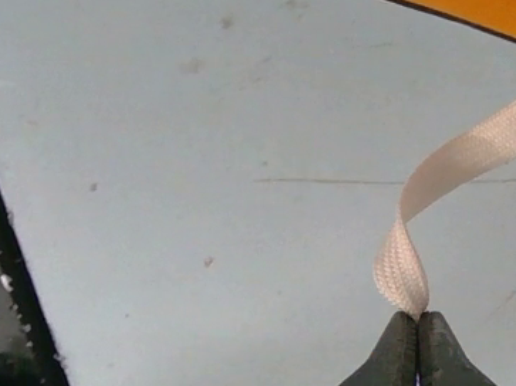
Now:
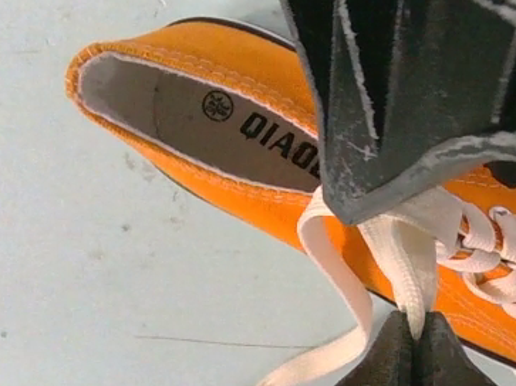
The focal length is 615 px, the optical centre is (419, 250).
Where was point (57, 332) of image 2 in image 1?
[156, 181]
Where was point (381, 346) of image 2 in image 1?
on the gripper
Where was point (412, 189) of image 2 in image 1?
out of view
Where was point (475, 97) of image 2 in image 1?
out of view
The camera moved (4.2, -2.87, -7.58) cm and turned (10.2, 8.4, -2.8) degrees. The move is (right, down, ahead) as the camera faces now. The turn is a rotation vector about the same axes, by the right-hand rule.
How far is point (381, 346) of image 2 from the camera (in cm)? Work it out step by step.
Same point in image 1: it moves with the camera, so can't triangulate
Depth by eye: about 11.7 cm
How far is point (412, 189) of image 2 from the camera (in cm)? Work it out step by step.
Same point in image 1: out of view, so can't triangulate
Depth by eye: about 11.2 cm
